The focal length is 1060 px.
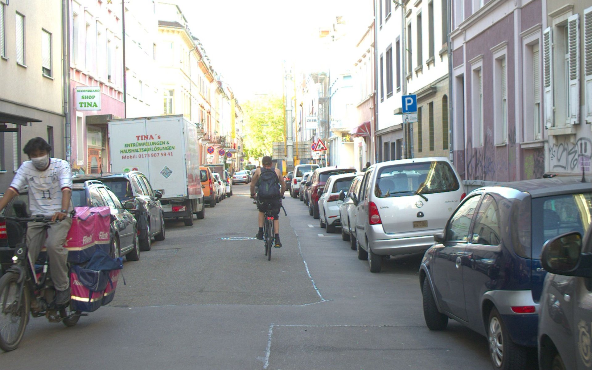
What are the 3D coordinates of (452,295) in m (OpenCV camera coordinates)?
(1.38, 0.99, 9.20)

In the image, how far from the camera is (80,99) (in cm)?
3506

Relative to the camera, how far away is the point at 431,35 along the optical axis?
119ft

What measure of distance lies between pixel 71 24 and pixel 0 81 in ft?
30.3

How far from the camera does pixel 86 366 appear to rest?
832 centimetres

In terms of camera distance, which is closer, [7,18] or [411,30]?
[7,18]

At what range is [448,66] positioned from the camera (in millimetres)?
32709

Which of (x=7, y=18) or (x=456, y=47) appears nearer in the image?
(x=7, y=18)

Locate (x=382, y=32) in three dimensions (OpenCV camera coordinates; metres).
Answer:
(4.46, -7.47, 53.51)

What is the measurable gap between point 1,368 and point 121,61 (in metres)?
37.2

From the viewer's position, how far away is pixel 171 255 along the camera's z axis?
20.0 meters

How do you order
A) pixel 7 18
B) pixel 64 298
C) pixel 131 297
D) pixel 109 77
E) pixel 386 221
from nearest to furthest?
pixel 64 298 < pixel 131 297 < pixel 386 221 < pixel 7 18 < pixel 109 77

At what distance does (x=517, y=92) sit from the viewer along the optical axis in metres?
22.9

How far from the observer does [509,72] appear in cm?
2422

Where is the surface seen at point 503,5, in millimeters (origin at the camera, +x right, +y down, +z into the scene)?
(4693, -3909, 23645)

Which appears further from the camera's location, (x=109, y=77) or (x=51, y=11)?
(x=109, y=77)

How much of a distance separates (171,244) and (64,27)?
504 inches

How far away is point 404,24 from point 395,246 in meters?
29.2

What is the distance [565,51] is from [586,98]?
1.90 meters

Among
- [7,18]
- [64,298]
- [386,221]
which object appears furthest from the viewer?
[7,18]

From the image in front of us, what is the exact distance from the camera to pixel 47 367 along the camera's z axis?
8.32 meters

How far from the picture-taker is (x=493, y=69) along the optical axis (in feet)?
83.8

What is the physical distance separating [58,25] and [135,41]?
56.9 feet
